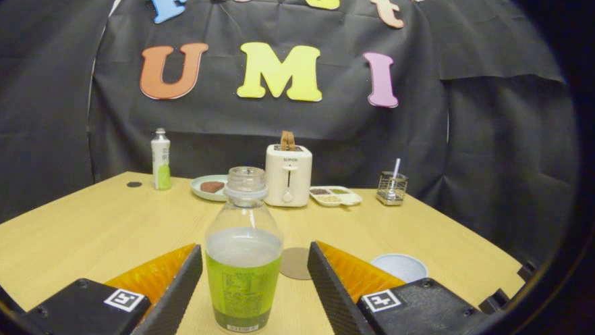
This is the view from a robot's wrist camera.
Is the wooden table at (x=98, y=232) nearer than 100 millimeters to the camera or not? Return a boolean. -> false
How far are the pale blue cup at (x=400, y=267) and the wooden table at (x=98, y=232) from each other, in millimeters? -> Close to 494 millimeters.
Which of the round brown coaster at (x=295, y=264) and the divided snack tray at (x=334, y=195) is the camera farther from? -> The divided snack tray is more distant.
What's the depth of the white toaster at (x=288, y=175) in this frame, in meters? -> It's about 0.56 meters away.
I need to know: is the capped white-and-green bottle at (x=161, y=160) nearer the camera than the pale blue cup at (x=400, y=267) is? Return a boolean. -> false
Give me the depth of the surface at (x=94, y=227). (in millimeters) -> Somewhere near 268 millimeters.
